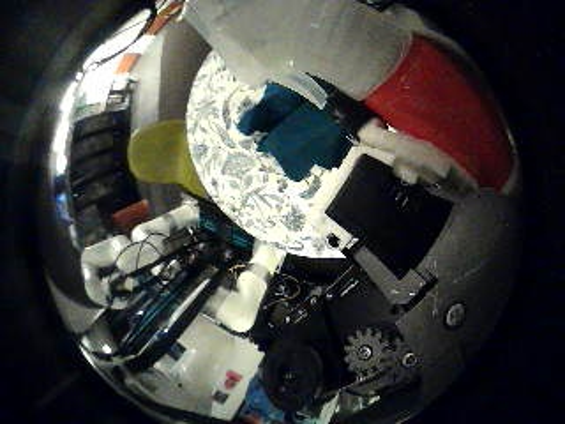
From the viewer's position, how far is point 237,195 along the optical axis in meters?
0.427

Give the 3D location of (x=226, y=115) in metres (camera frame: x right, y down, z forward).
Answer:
(-0.167, -0.285, 0.336)

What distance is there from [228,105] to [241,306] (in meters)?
0.581

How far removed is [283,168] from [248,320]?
39.6 cm

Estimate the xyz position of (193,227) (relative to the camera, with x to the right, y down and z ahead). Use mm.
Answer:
(-468, 93, 627)

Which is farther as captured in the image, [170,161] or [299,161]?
[170,161]

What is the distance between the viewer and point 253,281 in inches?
14.61

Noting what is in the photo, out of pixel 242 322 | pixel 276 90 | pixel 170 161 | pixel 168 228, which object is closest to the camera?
pixel 276 90

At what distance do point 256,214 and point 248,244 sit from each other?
0.719 feet

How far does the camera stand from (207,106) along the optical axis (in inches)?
13.28

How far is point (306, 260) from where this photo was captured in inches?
55.61

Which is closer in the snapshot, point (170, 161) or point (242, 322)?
point (242, 322)

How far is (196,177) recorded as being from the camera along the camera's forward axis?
0.879 m

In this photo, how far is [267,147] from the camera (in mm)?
266

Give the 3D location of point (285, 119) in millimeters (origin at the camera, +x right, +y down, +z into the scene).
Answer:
(7, -188, 247)

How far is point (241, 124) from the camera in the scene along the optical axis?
27.3 cm

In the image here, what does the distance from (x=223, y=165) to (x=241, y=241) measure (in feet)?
1.128

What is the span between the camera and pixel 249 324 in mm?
285

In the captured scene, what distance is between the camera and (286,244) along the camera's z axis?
442 mm

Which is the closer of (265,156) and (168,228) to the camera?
(265,156)

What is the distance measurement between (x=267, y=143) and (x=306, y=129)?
0.086m

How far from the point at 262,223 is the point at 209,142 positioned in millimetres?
329

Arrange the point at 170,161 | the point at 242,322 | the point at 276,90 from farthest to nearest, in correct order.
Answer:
the point at 170,161
the point at 242,322
the point at 276,90
